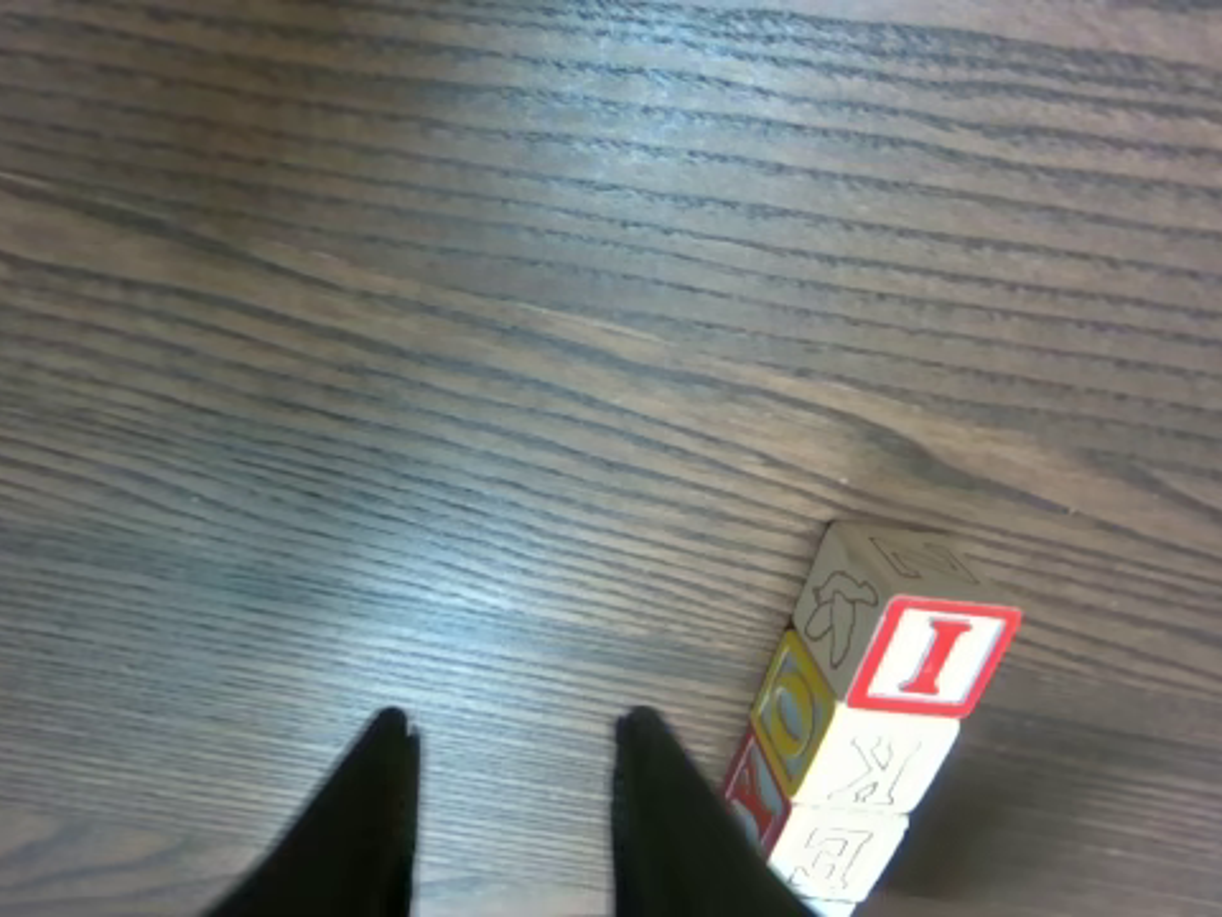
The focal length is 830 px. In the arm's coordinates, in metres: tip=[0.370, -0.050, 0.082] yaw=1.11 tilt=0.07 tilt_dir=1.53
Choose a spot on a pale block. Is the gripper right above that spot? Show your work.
Pale block: pixel (905, 622)
Where the gripper would land: (472, 444)
Error right in the image ≈ 0.086 m
Error up in the image ≈ -0.028 m
Image right, in the arm's axes = (cos(yaw), sin(yaw)) = (cos(1.11), sin(1.11)) = (0.445, 0.896)
Image up, in the arm's axes = (-sin(yaw), cos(yaw)) = (-0.896, 0.445)
Move = error right · image right + error up · image up = 0.086 · (0.445, 0.896) + (-0.028) · (-0.896, 0.445) = (0.063, 0.065) m
New position = tip + move = (0.370, -0.050) + (0.063, 0.065) = (0.433, 0.015) m
Distance to move = √(0.063² + 0.065²) = 0.091 m
Lined up (within 0.02 m)? 0.091 ≥ 0.02, so no
